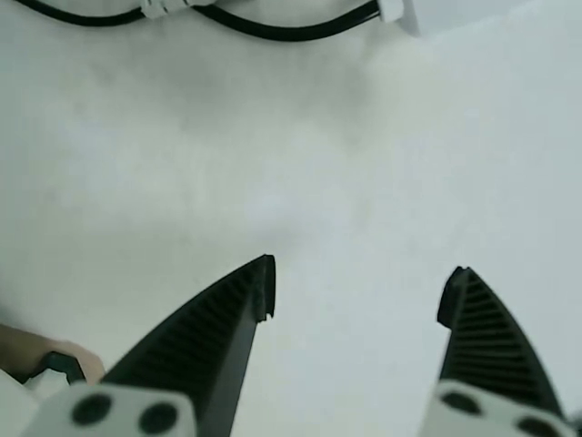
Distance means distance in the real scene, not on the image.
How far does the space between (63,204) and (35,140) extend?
0.028m

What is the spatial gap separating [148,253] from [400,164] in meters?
0.119

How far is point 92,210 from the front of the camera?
17.8 cm

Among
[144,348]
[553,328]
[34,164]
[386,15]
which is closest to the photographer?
[144,348]

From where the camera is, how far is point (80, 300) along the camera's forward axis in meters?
0.198

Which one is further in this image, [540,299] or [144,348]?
[540,299]

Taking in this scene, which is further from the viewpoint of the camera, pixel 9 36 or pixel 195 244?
pixel 195 244

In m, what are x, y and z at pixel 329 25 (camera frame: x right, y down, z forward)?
(0.010, -0.065, 0.138)

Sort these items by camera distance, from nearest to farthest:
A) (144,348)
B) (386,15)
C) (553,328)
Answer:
(144,348) → (386,15) → (553,328)

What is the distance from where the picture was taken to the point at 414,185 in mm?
176

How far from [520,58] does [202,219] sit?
0.142 metres

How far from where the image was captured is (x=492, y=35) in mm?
151

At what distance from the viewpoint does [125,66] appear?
15.2cm

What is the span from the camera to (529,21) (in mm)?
149

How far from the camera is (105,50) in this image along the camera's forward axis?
14.9 cm

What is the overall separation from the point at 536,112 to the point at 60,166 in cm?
19.3

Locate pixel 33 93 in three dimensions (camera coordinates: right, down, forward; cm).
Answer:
(-10.1, -4.8, 15.5)

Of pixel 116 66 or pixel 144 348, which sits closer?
pixel 144 348

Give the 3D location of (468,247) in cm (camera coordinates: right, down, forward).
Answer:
(7.8, 1.3, 19.0)

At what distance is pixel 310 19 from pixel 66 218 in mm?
131

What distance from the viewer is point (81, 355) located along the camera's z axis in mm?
212

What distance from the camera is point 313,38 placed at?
0.466 ft

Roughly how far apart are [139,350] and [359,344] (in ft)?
0.482
